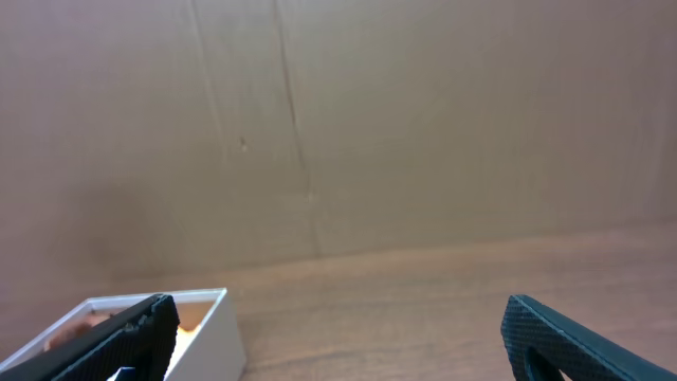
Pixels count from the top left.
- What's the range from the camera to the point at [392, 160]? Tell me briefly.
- 23.8 inches from the camera.
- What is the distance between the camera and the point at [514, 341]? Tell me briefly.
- Looks like 3.5 inches.
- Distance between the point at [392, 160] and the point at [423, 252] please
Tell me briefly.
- Close to 7.0 inches.
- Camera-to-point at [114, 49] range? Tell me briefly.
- 23.0 inches, roughly.
